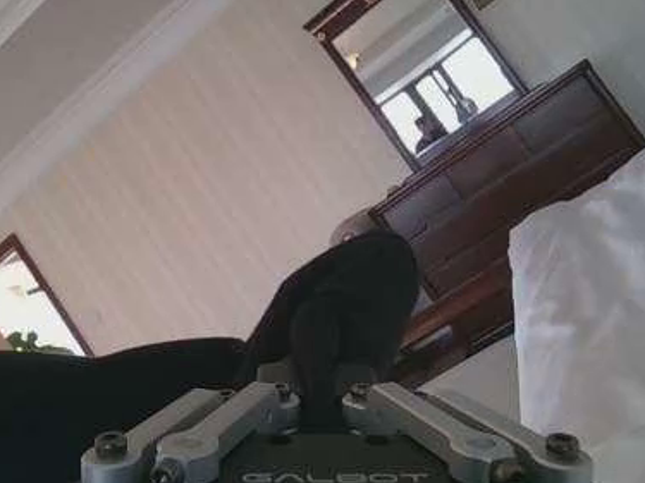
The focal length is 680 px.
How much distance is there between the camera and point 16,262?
432.9 cm

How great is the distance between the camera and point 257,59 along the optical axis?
12.148ft

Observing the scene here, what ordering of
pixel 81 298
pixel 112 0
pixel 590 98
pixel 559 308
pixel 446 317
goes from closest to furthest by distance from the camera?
pixel 559 308
pixel 446 317
pixel 590 98
pixel 112 0
pixel 81 298

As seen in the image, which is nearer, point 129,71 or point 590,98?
point 590,98

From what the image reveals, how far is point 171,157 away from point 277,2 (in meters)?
1.072

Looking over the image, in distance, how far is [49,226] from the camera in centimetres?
416.9

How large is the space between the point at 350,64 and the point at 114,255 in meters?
1.834

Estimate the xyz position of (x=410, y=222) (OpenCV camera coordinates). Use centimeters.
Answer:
(40.4, -8.9, 318.0)

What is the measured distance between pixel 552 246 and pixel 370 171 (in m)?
2.460

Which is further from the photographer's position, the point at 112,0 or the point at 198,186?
the point at 198,186

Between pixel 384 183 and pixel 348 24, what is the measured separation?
856 mm

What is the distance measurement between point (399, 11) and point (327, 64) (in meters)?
0.464

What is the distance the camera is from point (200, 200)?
3.910 metres

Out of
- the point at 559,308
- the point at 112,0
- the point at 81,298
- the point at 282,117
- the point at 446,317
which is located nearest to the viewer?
the point at 559,308

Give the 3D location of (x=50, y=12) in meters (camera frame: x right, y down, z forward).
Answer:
(-1.249, -1.053, 2.990)

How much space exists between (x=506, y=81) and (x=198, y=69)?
1677 millimetres

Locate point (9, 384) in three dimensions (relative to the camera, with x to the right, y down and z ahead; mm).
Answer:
(-129, 59, 271)

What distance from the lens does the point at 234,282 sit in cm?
393.8

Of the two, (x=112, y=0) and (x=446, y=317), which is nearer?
(x=446, y=317)

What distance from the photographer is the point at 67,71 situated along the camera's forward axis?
358.8cm

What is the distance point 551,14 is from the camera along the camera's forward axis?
10.938 feet

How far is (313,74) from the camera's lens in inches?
143.49

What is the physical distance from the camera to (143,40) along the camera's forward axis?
3745mm
